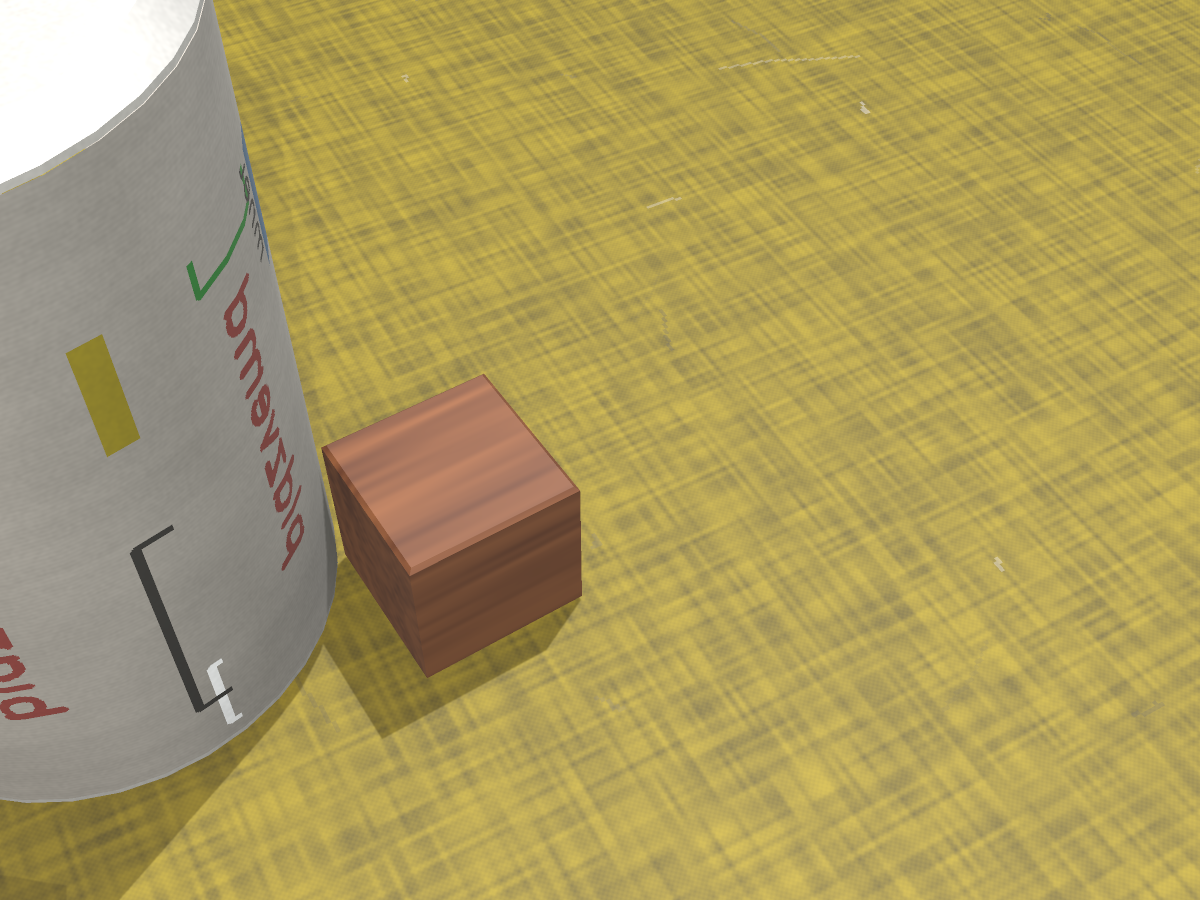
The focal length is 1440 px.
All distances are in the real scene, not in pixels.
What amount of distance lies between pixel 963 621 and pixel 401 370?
4.24 inches

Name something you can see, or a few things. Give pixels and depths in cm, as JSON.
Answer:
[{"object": "cube", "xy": [457, 522], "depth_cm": 20.4}]

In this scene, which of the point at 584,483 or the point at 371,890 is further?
the point at 584,483

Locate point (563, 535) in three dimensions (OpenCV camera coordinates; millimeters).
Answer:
(-5, 13, 214)

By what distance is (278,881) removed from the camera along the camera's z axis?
19.8cm

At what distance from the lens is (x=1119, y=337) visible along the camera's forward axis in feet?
0.876

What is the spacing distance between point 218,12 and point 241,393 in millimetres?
194

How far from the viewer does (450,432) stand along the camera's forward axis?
215 millimetres

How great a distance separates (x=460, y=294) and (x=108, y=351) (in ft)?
0.421

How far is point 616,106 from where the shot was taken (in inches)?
12.33

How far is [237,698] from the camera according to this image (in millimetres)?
203

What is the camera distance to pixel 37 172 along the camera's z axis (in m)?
0.132

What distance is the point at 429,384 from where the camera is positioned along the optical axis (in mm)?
259

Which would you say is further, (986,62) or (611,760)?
(986,62)

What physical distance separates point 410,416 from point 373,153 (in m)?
0.105

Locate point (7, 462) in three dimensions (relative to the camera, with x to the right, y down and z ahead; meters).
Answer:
(-0.062, 0.001, 0.151)

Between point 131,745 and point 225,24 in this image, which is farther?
point 225,24

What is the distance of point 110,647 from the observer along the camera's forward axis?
0.588 feet
